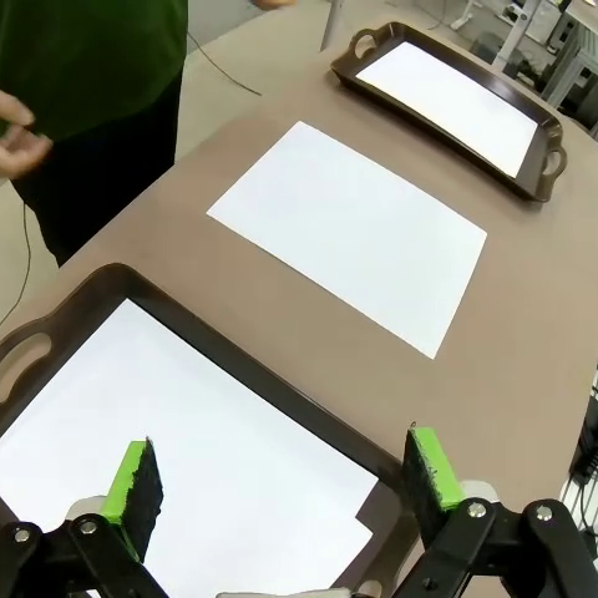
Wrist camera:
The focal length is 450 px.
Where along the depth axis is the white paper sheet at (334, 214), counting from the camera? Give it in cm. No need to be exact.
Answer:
52 centimetres
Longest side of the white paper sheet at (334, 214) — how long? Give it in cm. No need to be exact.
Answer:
30 centimetres
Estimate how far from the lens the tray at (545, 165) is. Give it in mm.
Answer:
623 millimetres
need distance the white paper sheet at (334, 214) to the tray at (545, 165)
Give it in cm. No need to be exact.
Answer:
43 centimetres
